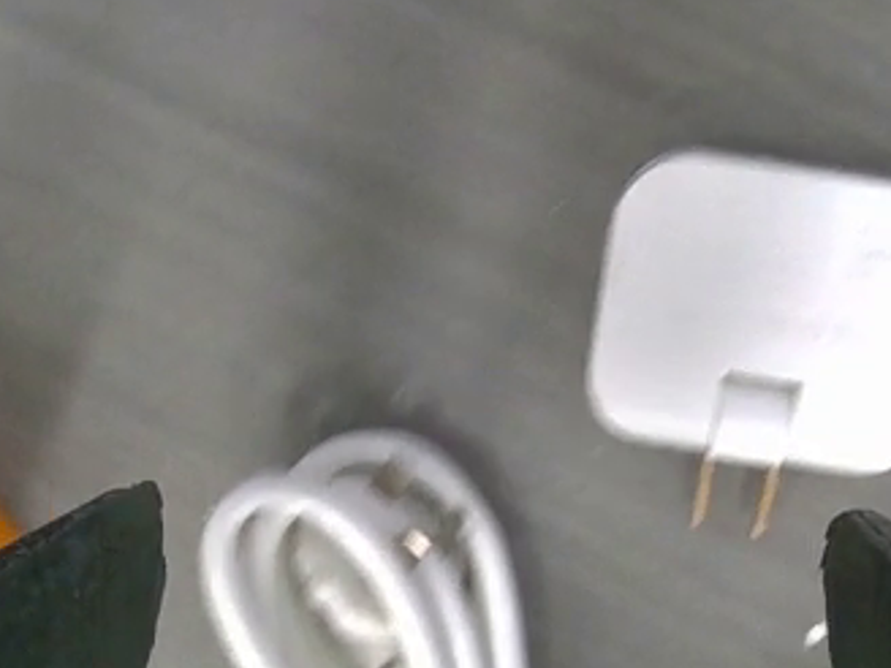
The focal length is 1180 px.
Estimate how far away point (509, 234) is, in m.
0.235
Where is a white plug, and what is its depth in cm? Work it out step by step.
Pixel: (780, 270)
Edge pixels: (753, 469), (803, 166)
Apparent span = sqrt((803 - 753)^2 + (469 - 166)^2) = 307 px
True span: about 5.8 cm
Distance = focal length * true span / apparent span = 1180 * 5.8 / 307 = 22.3 cm
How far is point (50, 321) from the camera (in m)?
0.251
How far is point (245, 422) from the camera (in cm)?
25.2
